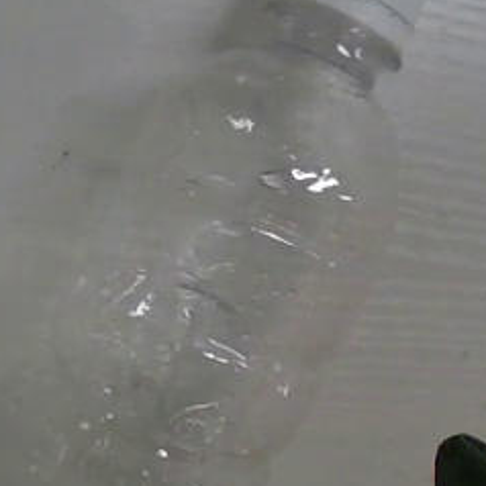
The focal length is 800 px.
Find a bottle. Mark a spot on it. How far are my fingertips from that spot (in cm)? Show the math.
Where the fingertips would meet: pixel (192, 450), depth ≈ 14.9 cm
Bottle: pixel (199, 325), depth ≈ 22.0 cm
Ahead = object depth - fingertip depth = 22.0 - 14.9 = 7.1 cm
Right of the fingertips ≈ -0.1 cm
Down from the fingertips ≈ -2.6 cm
Straight-line distance = √(ahead² + right² + down²) = √(7.1² + (-0.1)² + (-2.6)²) = 7.6 cm
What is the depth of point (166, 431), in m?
0.229
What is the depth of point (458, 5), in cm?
20.8
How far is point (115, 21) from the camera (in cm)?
19.3
